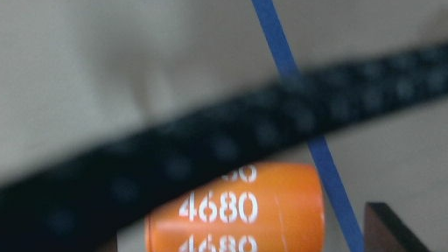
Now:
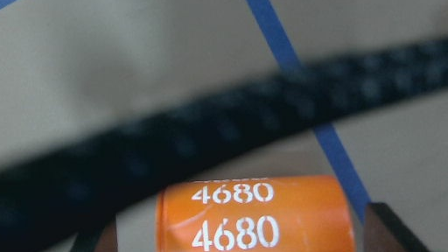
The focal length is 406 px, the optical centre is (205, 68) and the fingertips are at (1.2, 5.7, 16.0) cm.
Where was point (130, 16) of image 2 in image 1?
[145, 1]
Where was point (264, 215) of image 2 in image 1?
[246, 193]
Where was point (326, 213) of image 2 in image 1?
[302, 196]
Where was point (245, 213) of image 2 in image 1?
[229, 188]
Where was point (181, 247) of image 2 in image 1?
[168, 214]
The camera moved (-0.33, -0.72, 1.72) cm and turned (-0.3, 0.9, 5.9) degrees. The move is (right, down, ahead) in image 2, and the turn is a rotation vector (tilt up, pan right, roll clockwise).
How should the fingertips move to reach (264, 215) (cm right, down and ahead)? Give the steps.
Same point in image 1: (246, 193)
Lens distortion: small
Corrected for the turn = (246, 193) rotated by (0.3, -0.9, -5.9) degrees = (252, 186)
Shift in y = 186 - 215 = -29 px
Pixels from centre = 186 - 68 = 118 px
Depth = (focal length * move down - pixels from centre * move ahead) / shift = (406 * (-0.72) - 118 * 1.72) / (-29) = (-292.32 - 202.96) / (-29) = -495.28 / (-29) = 17.1 cm
Right of the camera = (x - centre x) * depth / focal length = (264 - 205) * 17.1 / 406 = 2.5 cm
Down from the camera = (y - centre y) * depth / focal length = (215 - 68) * 17.1 / 406 = 6.2 cm
Offset = (right, down, depth) - fingertips = (2.5, 6.2, 17.1) - (1.2, 5.7, 16.0) = (1.3, 0.5, 1.1) cm
Would closing now pinch that exact spot? maybe
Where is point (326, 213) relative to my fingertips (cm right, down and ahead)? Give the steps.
Same point in image 1: (302, 196)
Lens distortion: small
Corrected for the turn = (302, 196) rotated by (0.3, -0.9, -5.9) degrees = (308, 183)
Shift in y = 183 - 213 = -30 px
Pixels from centre = 183 - 68 = 115 px
Depth = (focal length * move down - pixels from centre * move ahead) / shift = (406 * (-0.72) - 115 * 1.72) / (-30) = (-292.32 - 197.8) / (-30) = -490.12 / (-30) = 16.3 cm
Right of the camera = (x - centre x) * depth / focal length = (326 - 205) * 16.3 / 406 = 4.9 cm
Down from the camera = (y - centre y) * depth / focal length = (213 - 68) * 16.3 / 406 = 5.8 cm
Offset = (right, down, depth) - fingertips = (4.9, 5.8, 16.3) - (1.2, 5.7, 16.0) = (3.7, 0.1, 0.3) cm
Would closing now pinch that exact spot? maybe
